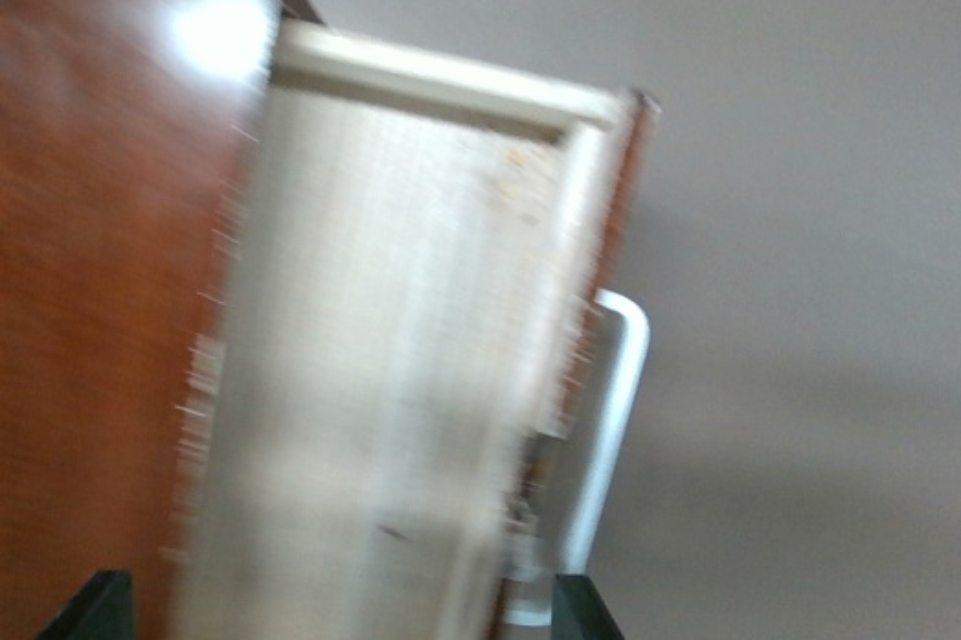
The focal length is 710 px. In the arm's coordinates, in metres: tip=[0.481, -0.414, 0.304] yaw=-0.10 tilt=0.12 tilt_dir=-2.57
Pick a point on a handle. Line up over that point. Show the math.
Handle: pixel (601, 427)
Where the gripper would land: (406, 381)
Error right in the picture ≈ 0.093 m
Error up in the picture ≈ -0.017 m
Picture right, in the arm's axes = (cos(yaw), sin(yaw)) = (cos(-0.10), sin(-0.10)) = (0.995, -0.100)
Picture up, in the arm's axes = (-sin(yaw), cos(yaw)) = (0.100, 0.995)
Move = error right × picture right + error up × picture up = 0.093 × (0.995, -0.100) + (-0.017) × (0.100, 0.995) = (0.091, -0.026) m
New position = tip + move = (0.481, -0.414) + (0.091, -0.026) = (0.572, -0.440) m
Length of the move = √(0.091² + (-0.026)²) = 0.095 m
Lined up before moving (within 0.02 m)? 0.095 ≥ 0.02, so no
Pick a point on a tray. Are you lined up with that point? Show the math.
Tray: pixel (401, 427)
Where the gripper would land: (406, 381)
Error right in the picture ≈ -0.003 m
Error up in the picture ≈ -0.024 m
Picture right, in the arm's axes = (cos(yaw), sin(yaw)) = (cos(-0.10), sin(-0.10)) = (0.995, -0.100)
Picture up, in the arm's axes = (-sin(yaw), cos(yaw)) = (0.100, 0.995)
Move = error right × picture right + error up × picture up = -0.003 × (0.995, -0.100) + (-0.024) × (0.100, 0.995) = (-0.005, -0.024) m
New position = tip + move = (0.481, -0.414) + (-0.005, -0.024) = (0.476, -0.438) m
Length of the move = √((-0.005)² + (-0.024)²) = 0.025 m
Lined up (within 0.02 m)? 0.025 ≥ 0.02, so no
